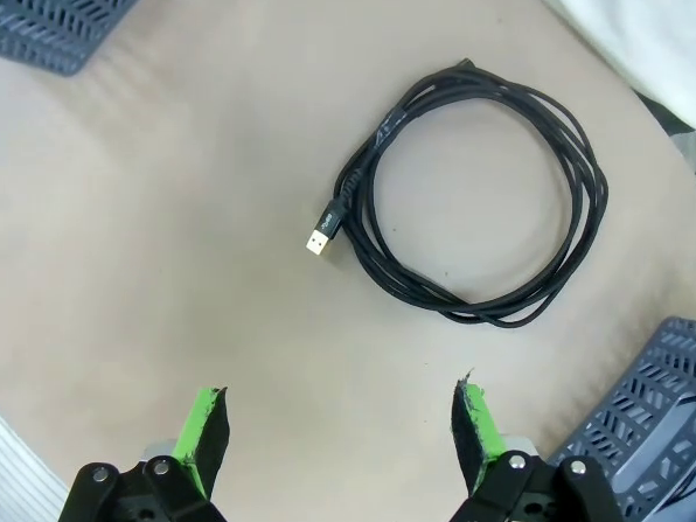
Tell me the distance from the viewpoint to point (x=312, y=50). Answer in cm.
Approximately 26.6 centimetres.
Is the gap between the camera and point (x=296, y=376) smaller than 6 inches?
No.
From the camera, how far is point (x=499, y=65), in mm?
It's 264 millimetres away.
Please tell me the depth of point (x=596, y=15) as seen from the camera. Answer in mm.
About 230 millimetres.
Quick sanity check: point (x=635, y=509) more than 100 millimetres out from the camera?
Yes.
